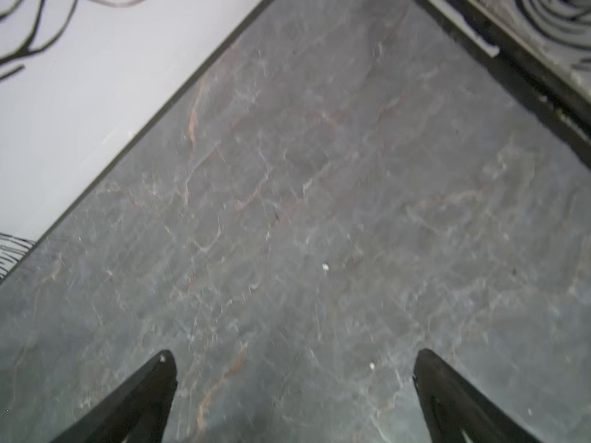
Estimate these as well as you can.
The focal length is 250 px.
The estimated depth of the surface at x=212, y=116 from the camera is 13.0 in.
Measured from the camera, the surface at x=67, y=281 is 14.1 in away.
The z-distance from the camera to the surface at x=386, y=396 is 8.1 in.
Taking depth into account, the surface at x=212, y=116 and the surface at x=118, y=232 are 7.8 in apart.
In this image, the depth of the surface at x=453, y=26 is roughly 8.3 in.
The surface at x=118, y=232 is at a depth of 13.7 in.
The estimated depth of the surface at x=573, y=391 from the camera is 5.8 in.
